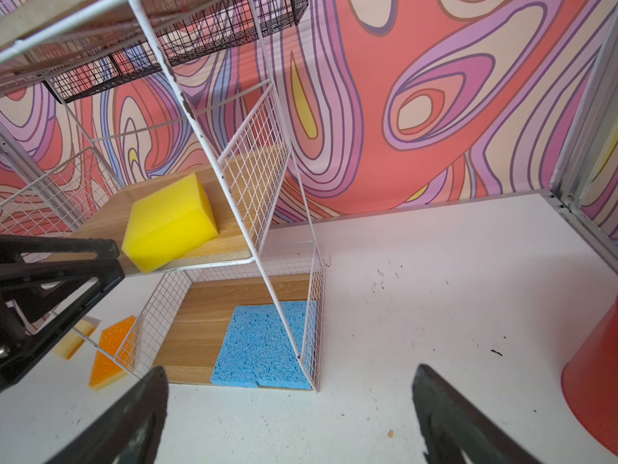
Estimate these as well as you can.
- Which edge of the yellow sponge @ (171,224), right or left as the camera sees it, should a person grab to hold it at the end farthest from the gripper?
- left
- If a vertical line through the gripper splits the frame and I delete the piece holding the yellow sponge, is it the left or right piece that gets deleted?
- left
